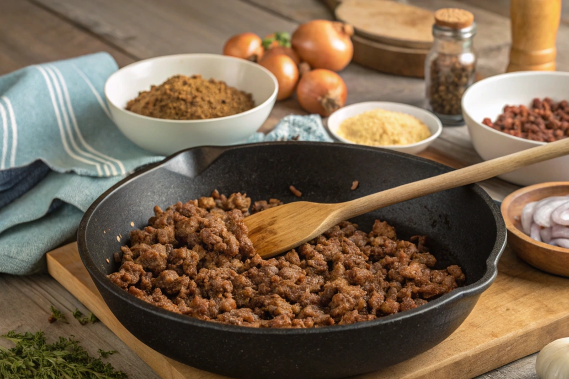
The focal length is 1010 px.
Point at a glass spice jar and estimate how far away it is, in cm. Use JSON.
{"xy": [450, 63], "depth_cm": 92.1}
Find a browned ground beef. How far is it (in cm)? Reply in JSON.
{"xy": [280, 286], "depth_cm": 65.6}
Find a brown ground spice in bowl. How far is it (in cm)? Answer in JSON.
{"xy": [190, 100], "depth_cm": 84.0}
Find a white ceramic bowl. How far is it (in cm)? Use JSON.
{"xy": [556, 90], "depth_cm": 90.1}
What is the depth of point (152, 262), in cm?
67.0
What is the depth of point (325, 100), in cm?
93.5
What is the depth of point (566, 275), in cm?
70.2
